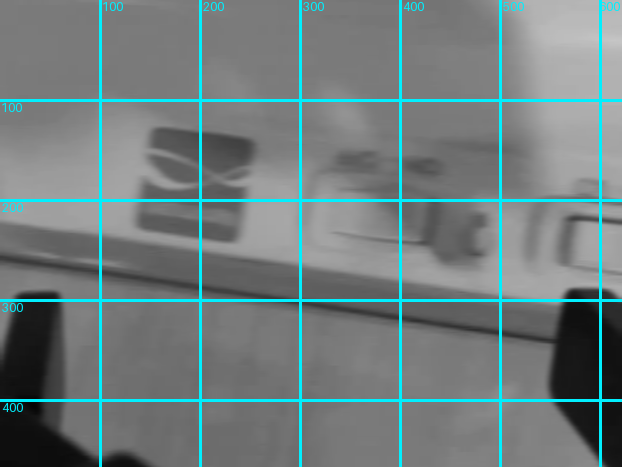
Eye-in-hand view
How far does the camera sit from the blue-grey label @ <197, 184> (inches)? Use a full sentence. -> Seen from the camera, the blue-grey label @ <197, 184> lies at a depth of 7.7 in.
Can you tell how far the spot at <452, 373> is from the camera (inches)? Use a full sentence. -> The distance between the lens and the spot at <452, 373> is 7.4 in.
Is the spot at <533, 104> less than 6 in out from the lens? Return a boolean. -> False
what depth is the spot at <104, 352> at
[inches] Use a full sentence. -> The scene depth at the spot at <104, 352> is 7.2 in.
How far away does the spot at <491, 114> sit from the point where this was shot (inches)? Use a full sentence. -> The estimated depth of the spot at <491, 114> from the camera is 7.9 in.
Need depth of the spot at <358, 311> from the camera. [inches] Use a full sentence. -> In this image, the depth of the spot at <358, 311> is roughly 7.7 in.
